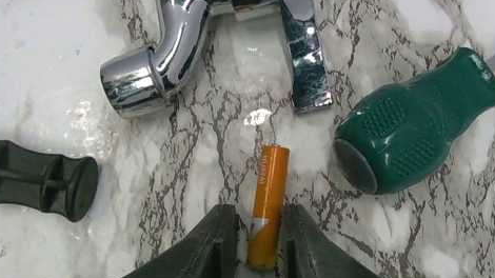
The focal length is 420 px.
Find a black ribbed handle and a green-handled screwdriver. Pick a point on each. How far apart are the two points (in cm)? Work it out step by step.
Black ribbed handle: pixel (16, 174), depth ≈ 14.2 cm
Green-handled screwdriver: pixel (416, 120), depth ≈ 12.9 cm
Gap across the image ≈ 13.5 cm
Depth gap = 14.2 - 12.9 = 1.3 cm
Total distance = √(gap across the image² + depth gap²) = √(13.5² + 1.3²) = 13.6 cm
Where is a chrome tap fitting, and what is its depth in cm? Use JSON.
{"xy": [211, 10], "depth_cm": 14.9}
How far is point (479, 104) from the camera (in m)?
0.138
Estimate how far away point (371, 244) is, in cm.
15.5
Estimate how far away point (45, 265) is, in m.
0.150
